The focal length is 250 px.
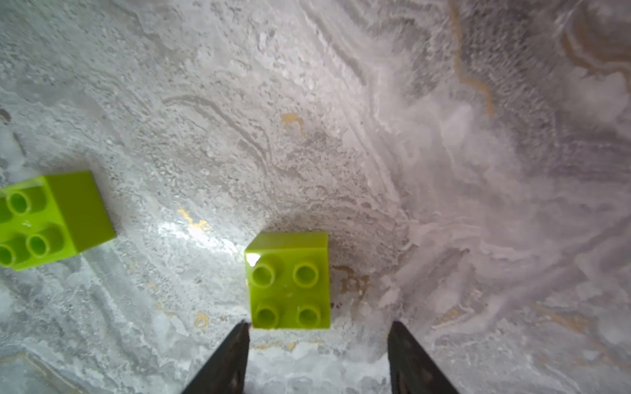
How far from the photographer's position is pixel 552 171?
10.0 centimetres

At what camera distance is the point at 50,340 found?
0.13m

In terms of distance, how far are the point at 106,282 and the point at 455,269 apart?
0.17 metres

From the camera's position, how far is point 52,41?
10.4 cm

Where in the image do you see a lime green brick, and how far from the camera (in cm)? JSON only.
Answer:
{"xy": [288, 282], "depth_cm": 9.4}

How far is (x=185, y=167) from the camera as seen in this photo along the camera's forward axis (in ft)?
0.36

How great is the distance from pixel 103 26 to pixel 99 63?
1.3 centimetres

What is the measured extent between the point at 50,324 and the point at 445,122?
21.5 cm

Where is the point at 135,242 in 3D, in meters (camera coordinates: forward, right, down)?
(0.119, -0.087, 0.020)

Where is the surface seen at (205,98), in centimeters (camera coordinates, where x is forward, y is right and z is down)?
(10.4, -4.6, -3.9)

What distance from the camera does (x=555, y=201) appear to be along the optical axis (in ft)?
0.34

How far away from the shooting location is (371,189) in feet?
0.35

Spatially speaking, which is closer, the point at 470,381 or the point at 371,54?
the point at 371,54

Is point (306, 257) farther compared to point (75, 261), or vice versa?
point (75, 261)

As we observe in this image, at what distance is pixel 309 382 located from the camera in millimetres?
127

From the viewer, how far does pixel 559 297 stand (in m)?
0.11

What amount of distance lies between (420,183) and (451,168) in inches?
0.53
